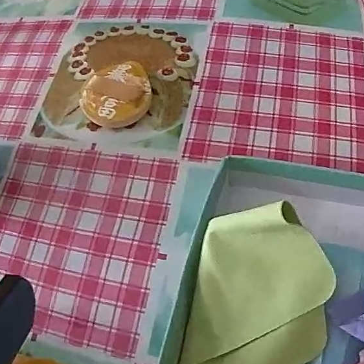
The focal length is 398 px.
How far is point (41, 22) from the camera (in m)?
0.328
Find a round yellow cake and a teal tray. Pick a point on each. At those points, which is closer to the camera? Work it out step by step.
Round yellow cake: at (115, 100), depth ~ 25.5 cm
Teal tray: at (222, 172), depth ~ 21.0 cm
Comparison: 21.0 < 25.5
Closer to the camera: teal tray
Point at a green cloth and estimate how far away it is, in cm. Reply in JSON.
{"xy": [254, 288], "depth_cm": 17.2}
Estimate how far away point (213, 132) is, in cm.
25.5
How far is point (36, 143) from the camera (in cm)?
26.8
